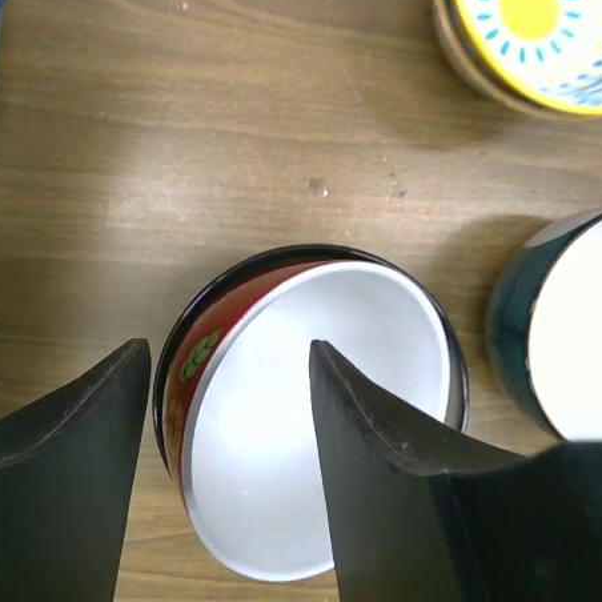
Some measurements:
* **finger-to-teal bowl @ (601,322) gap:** 0.209 metres
